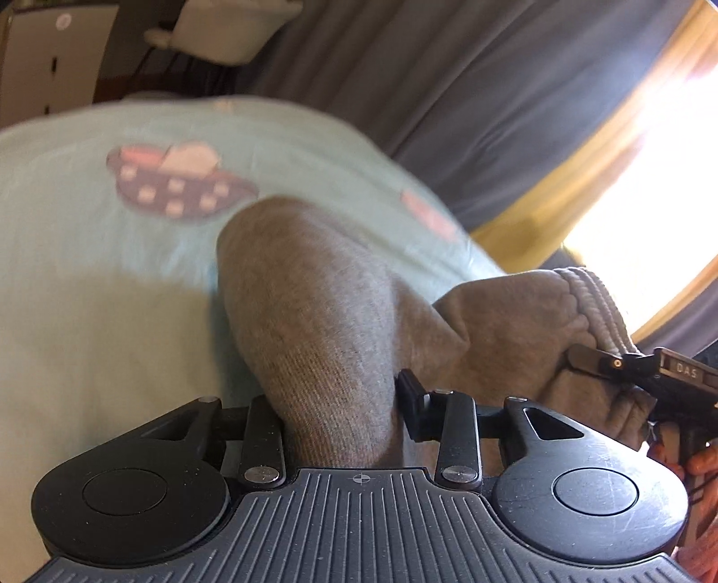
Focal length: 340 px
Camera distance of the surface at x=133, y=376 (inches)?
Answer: Around 5.5 in
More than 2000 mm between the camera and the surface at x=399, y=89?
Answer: No
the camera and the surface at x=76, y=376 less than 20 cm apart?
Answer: Yes
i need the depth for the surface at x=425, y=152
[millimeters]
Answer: Around 1150 mm
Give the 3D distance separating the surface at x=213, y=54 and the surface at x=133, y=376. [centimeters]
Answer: Around 126.3 cm
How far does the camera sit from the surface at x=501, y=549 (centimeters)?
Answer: Around 4.0 cm
